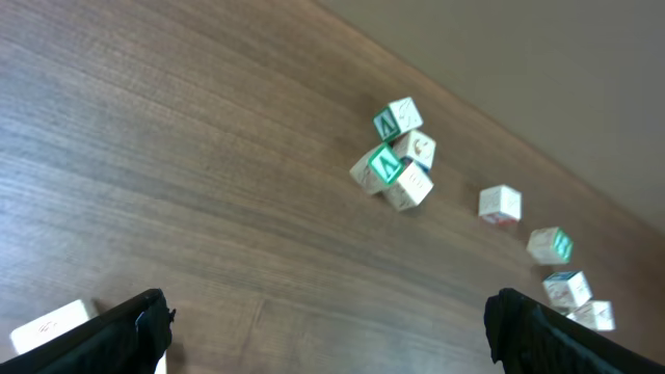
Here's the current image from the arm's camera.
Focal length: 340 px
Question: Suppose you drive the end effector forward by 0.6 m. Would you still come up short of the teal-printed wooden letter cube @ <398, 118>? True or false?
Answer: False.

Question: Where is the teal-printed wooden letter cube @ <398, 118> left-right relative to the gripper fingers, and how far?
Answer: Right 5.9 cm.

